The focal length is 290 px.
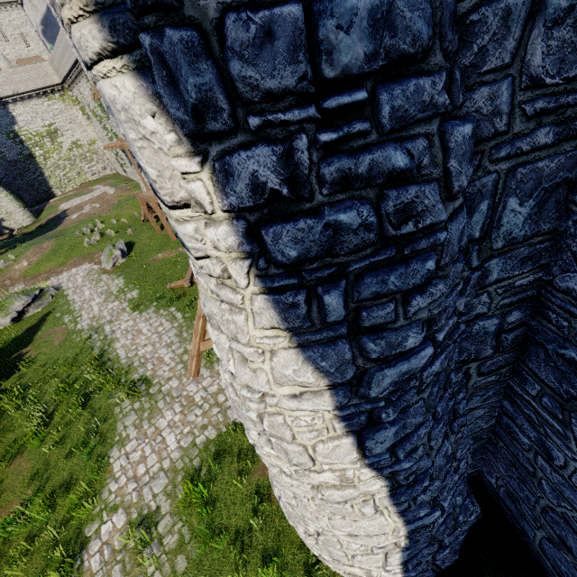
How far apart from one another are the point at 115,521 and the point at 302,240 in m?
9.27

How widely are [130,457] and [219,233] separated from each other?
31.0ft

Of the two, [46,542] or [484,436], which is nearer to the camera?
[484,436]

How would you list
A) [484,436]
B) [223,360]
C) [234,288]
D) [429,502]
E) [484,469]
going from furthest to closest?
[484,469], [484,436], [429,502], [223,360], [234,288]

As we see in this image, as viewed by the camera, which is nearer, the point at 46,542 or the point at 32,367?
the point at 46,542

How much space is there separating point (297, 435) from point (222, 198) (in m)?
2.37

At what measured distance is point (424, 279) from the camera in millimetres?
2178

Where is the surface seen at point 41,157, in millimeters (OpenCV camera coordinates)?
(-37152, -19765, 43469)

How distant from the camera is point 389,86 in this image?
5.09 ft

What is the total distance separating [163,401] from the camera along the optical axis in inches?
385

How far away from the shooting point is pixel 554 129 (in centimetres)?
213

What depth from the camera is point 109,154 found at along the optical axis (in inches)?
1869

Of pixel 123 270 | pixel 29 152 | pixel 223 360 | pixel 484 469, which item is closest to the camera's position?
pixel 223 360

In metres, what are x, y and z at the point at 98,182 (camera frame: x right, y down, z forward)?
(-29.93, -16.71, 45.50)

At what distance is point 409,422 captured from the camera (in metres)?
3.08

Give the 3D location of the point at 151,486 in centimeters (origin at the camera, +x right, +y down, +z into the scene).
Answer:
(-363, 526, 766)

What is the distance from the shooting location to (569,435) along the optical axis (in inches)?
133

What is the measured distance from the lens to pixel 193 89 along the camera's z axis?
55.8 inches

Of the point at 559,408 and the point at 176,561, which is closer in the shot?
the point at 559,408

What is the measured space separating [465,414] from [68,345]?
649 inches

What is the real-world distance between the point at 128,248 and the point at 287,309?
23868 mm

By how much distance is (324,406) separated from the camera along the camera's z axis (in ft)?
8.71

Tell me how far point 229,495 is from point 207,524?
691mm
